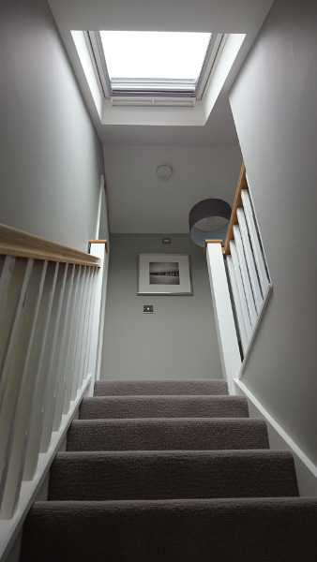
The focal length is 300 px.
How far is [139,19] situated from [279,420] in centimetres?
238

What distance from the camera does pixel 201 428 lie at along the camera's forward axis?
1344 mm

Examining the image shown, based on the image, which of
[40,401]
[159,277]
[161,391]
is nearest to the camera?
[40,401]

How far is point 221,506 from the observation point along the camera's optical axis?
886 millimetres

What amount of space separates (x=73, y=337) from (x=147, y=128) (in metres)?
2.48

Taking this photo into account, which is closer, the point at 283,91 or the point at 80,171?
the point at 283,91

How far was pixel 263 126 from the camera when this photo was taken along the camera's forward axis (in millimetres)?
1626

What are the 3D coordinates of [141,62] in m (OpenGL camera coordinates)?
(-0.16, 2.05, -2.79)

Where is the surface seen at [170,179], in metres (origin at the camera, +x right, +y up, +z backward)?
(0.15, 1.28, -3.77)

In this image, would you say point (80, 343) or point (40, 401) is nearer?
point (40, 401)

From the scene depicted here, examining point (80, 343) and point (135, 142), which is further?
point (135, 142)

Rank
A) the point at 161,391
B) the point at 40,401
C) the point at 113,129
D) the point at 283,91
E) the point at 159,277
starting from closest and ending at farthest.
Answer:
the point at 40,401 → the point at 283,91 → the point at 161,391 → the point at 113,129 → the point at 159,277

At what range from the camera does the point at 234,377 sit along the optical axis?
190 cm

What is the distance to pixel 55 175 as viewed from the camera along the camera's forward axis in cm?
162

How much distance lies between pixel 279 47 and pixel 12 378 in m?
1.91

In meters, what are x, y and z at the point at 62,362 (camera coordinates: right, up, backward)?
(-0.41, -0.35, -1.28)

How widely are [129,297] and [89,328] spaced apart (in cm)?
212

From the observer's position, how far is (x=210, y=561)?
81cm

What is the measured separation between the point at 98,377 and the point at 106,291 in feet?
3.67

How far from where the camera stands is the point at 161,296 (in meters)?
4.04

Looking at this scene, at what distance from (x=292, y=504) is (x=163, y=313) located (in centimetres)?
306

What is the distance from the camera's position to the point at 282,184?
4.47ft

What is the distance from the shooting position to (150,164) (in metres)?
3.56
